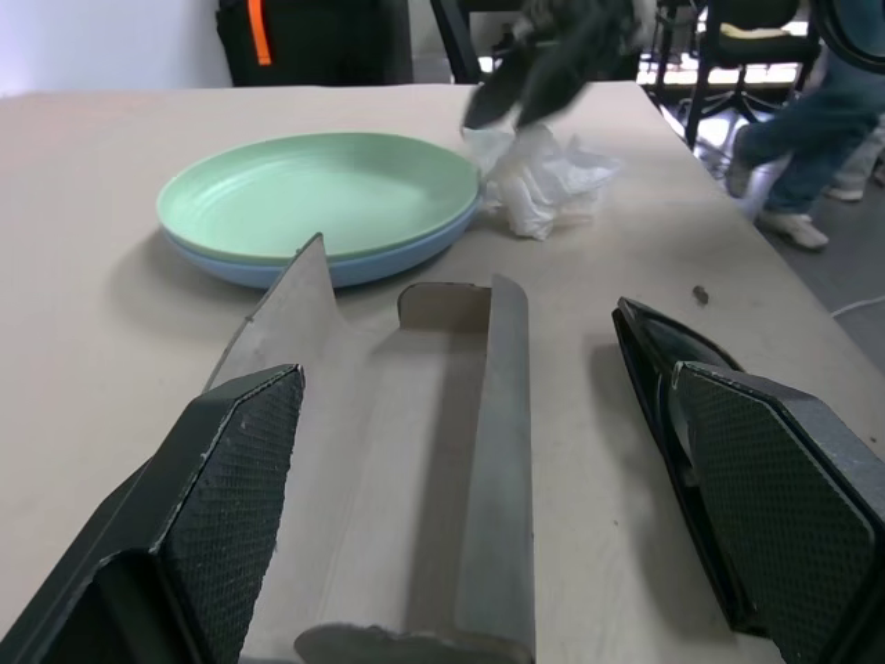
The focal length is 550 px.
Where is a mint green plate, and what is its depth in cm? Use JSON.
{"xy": [376, 192], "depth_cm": 35.6}
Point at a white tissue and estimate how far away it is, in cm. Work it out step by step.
Location: (542, 180)
Endpoints: (506, 210), (551, 133)
Apparent size = √((551 − 506)² + (210 − 133)²) = 89 px
True size ≈ 5.2 cm
Depth = focal length × true size ÷ apparent size = 550 × 5.2 ÷ 89 = 32.1 cm
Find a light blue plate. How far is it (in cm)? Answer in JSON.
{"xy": [367, 269], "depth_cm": 25.1}
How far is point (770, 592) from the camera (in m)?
0.072
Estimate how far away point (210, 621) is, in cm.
6.4
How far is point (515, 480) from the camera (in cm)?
14.1
